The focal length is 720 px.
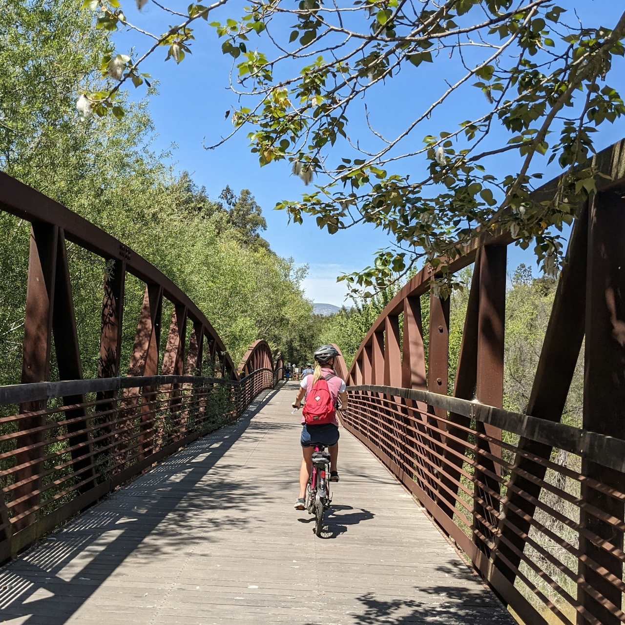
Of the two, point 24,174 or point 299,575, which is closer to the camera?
point 299,575

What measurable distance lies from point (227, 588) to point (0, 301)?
786 centimetres

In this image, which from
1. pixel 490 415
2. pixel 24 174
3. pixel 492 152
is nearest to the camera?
pixel 492 152

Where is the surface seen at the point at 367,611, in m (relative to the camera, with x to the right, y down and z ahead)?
(0.29, 1.59, 3.82)

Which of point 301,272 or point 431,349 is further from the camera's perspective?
point 301,272

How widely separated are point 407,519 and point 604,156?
13.2 feet

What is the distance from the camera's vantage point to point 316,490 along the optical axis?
573 cm

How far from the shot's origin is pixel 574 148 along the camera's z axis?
3.17 meters

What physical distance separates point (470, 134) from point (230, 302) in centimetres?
2175

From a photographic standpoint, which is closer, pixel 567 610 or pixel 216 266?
pixel 567 610

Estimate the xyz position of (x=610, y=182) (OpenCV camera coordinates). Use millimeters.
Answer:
(1283, -560, 3107)

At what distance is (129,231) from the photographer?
15.4 meters

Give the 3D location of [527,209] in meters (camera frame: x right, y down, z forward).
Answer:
(0.96, -0.46, 3.23)

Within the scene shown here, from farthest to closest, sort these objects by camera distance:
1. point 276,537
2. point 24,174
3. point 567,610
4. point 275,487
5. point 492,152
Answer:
point 567,610 → point 24,174 → point 275,487 → point 276,537 → point 492,152

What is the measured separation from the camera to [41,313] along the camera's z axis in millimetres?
4859

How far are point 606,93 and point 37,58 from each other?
10.5 meters

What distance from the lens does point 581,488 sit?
302 cm

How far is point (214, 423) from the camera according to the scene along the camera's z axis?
1341cm

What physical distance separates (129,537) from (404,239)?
2.91 m

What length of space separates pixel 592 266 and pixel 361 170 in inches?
61.7

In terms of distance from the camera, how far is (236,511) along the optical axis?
6203 mm

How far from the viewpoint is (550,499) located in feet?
80.0

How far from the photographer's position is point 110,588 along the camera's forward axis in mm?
3955
